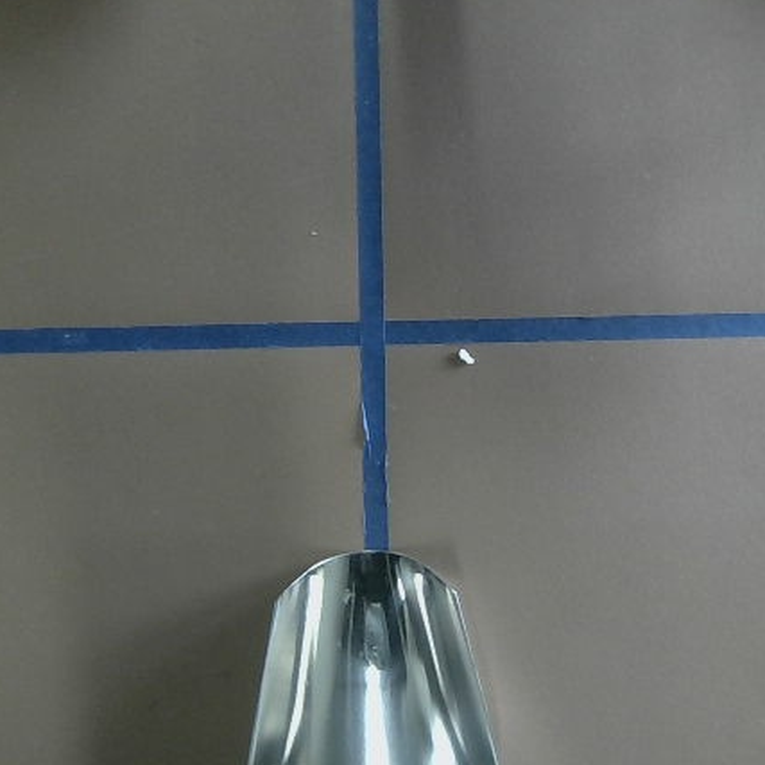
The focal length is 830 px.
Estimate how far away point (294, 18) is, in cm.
33.7
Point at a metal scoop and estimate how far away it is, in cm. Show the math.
Location: (371, 744)
Endpoints: (258, 701), (482, 701)
Span in the image = 482 - 258 = 224 px
Real span ≈ 8.5 cm
Distance from the camera = focal length * real span / span in the image = 830 * 8.5 / 224 = 31.5 cm
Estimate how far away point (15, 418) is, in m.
0.333
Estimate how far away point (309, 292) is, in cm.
33.7
